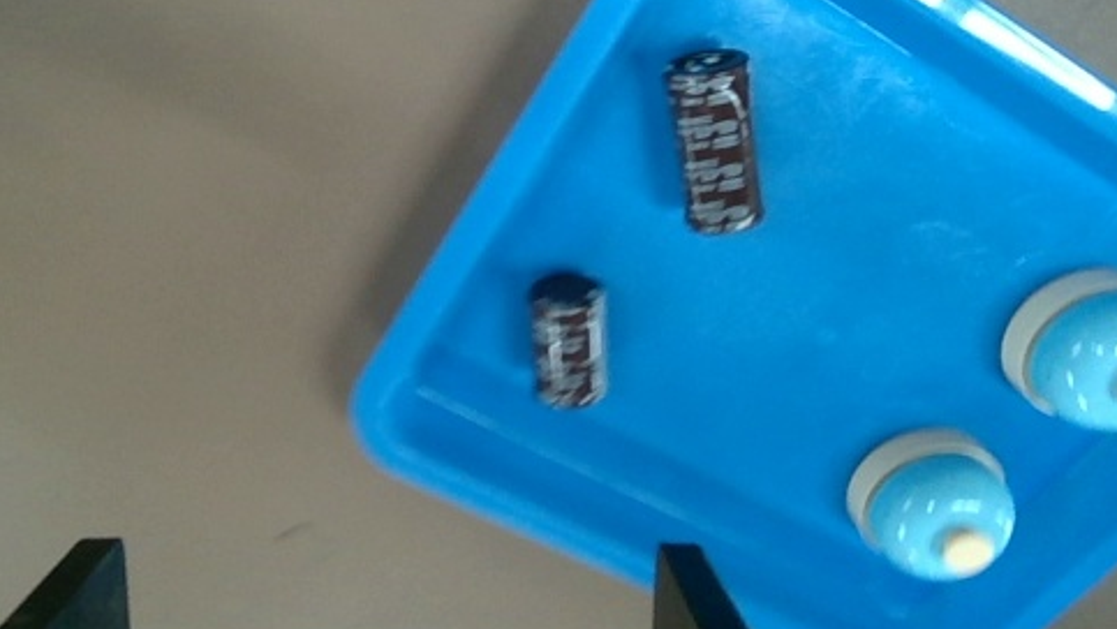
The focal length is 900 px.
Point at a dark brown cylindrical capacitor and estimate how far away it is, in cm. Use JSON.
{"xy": [704, 82], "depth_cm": 30.1}
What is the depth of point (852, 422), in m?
0.393
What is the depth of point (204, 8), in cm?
31.9
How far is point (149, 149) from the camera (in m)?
0.342
